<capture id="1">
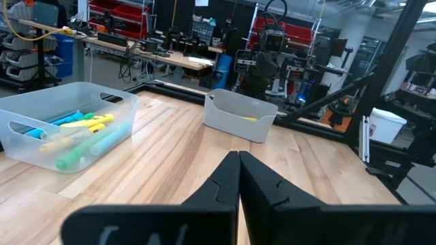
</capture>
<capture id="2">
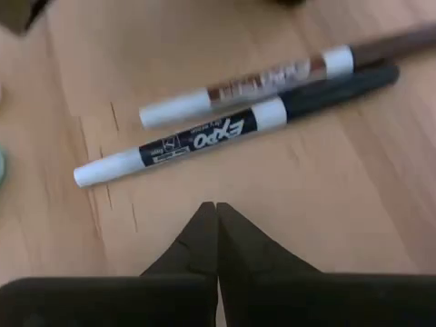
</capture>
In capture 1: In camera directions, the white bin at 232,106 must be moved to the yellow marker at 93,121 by 29.0 centimetres to the left, 5.0 centimetres down and 25.0 centimetres back.
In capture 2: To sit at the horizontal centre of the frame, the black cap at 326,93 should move left.
